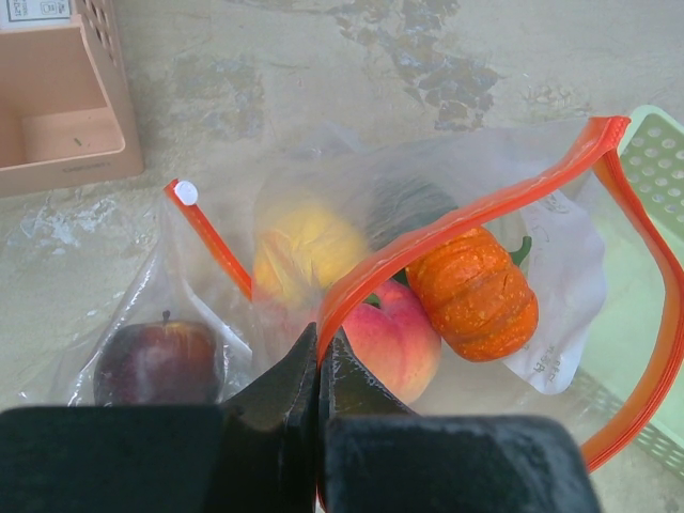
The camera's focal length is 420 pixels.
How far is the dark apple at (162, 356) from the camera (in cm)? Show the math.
Actual span ≈ 6.5 cm
Edges: (100, 358), (215, 356)
Span in the image = √((215 − 100)² + (358 − 356)²) = 115 px
Depth = focal length × actual span ÷ span in the image = 420 × 6.5 ÷ 115 = 23.7 cm
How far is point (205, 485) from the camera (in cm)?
3.1
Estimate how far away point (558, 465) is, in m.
0.030
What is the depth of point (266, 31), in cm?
36.9
